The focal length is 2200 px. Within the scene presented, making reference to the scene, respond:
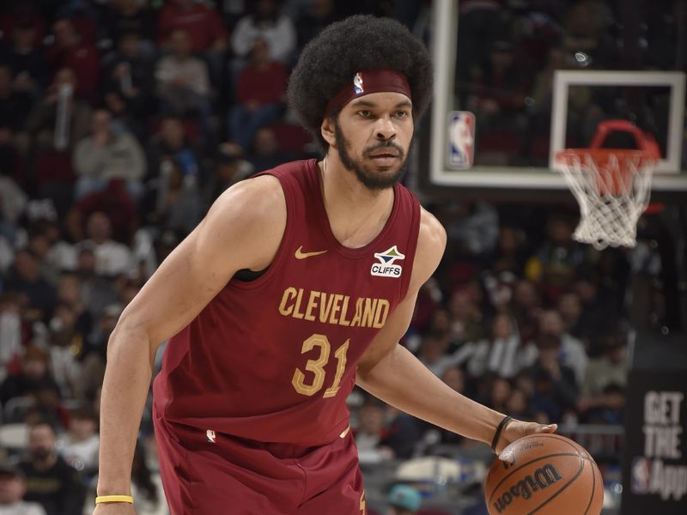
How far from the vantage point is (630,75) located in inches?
461

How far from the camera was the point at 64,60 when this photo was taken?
22016 mm

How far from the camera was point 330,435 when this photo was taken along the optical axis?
639 centimetres

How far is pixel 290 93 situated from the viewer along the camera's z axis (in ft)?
21.0

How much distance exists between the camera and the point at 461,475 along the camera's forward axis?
15453 mm

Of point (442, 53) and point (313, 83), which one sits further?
point (442, 53)

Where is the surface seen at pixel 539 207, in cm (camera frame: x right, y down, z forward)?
(179, -46, 2005)

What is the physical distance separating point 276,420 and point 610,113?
19.7 ft

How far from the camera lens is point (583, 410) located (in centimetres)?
1748

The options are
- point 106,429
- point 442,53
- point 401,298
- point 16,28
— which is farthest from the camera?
point 16,28

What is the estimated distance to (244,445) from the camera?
6070 millimetres

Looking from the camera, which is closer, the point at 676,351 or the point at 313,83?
the point at 313,83

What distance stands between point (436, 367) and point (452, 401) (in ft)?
36.8

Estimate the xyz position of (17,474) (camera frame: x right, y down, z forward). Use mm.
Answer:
(-2228, 1482, 15008)

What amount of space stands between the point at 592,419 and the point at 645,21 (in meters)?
5.89

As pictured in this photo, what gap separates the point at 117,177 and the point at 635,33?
31.1ft

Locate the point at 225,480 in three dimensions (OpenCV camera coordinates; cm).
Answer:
(-32, 60, 593)

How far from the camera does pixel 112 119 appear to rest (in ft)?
68.8

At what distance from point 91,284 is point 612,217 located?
8.82 m

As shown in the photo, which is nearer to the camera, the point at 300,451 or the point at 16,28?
the point at 300,451

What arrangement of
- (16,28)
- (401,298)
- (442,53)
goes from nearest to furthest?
(401,298), (442,53), (16,28)

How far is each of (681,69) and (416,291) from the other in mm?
5442

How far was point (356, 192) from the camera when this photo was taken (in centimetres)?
603
